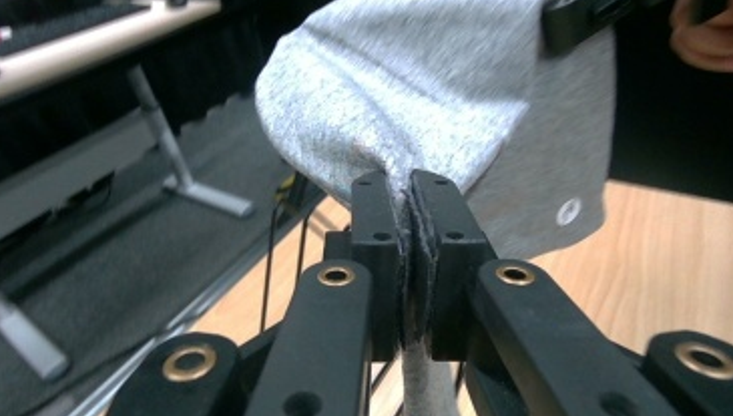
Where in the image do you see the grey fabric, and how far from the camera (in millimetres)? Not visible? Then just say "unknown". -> (444, 95), 173 mm
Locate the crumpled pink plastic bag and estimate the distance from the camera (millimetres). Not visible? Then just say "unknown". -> unknown
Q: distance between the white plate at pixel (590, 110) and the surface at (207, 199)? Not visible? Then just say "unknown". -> unknown
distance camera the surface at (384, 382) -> 377 mm.
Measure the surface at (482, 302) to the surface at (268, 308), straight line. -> 418 mm.
